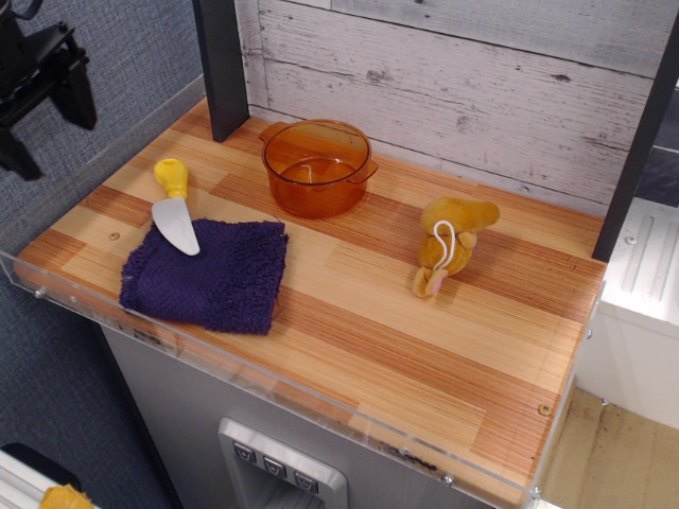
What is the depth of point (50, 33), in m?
0.403
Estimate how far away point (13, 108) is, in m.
0.392
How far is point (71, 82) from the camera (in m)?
0.410
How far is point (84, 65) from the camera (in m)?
0.426
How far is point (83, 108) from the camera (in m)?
0.429
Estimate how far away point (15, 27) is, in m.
0.364
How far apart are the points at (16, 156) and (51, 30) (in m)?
0.083
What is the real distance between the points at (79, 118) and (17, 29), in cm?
8.3
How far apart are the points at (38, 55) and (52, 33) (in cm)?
2.2
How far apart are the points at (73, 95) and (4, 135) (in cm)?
5.6
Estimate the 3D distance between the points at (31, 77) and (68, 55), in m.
0.036
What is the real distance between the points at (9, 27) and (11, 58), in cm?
1.8
